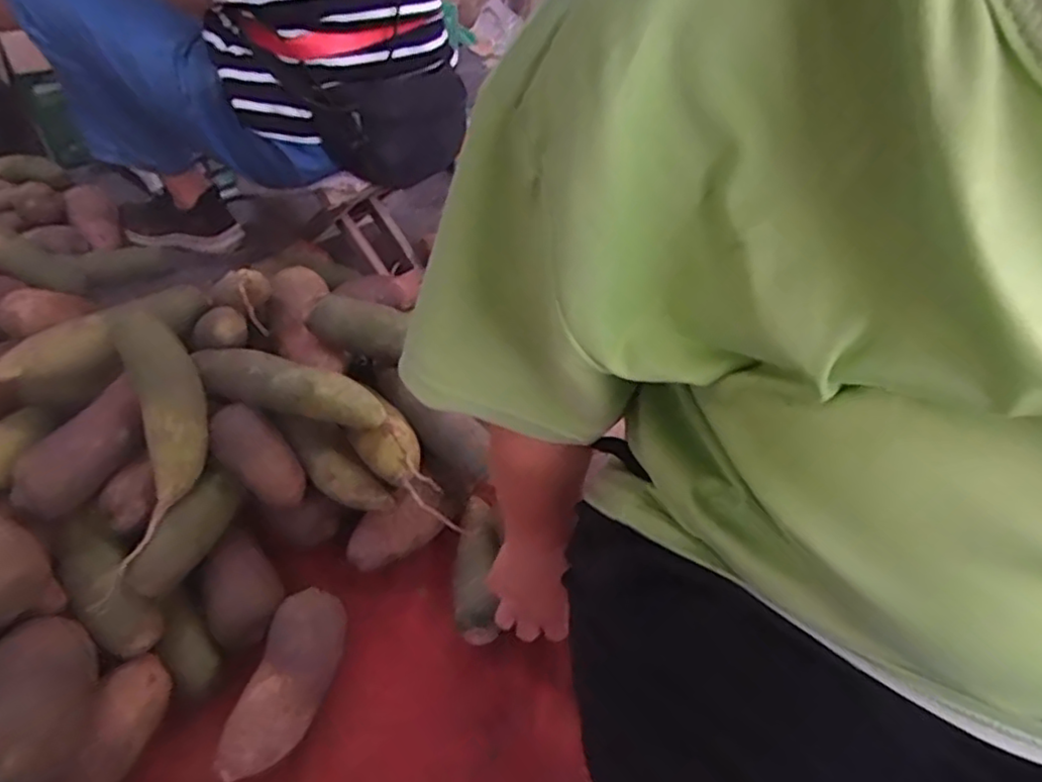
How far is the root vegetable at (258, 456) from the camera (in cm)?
68.8
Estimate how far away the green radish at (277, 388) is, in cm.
68.6
